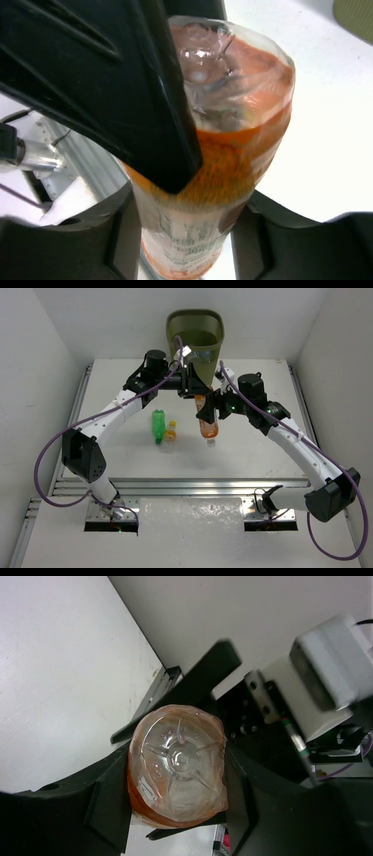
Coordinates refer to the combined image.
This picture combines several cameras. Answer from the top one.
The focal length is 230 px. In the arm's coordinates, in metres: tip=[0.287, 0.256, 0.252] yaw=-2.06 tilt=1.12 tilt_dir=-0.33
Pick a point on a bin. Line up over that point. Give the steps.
Bin: pixel (356, 14)
Going straight down, the gripper lands at: (186, 177)
Gap right in the picture ≈ 0.207 m
Gap up in the picture ≈ 0.262 m
Picture right, in the arm's axes = (cos(yaw), sin(yaw)) = (cos(-2.06), sin(-2.06)) = (-0.470, -0.883)
Picture up, in the arm's axes = (-sin(yaw), cos(yaw)) = (0.883, -0.470)
Move = gap right × picture right + gap up × picture up = 0.207 × (-0.470, -0.883) + 0.262 × (0.883, -0.470) = (0.134, -0.306) m
Goal = tip + move = (0.287, 0.256) + (0.134, -0.306) = (0.421, -0.050) m
Distance to move = √(0.134² + (-0.306)²) = 0.334 m
Lined up before moving (within 0.02 m)? 0.334 ≥ 0.02, so no
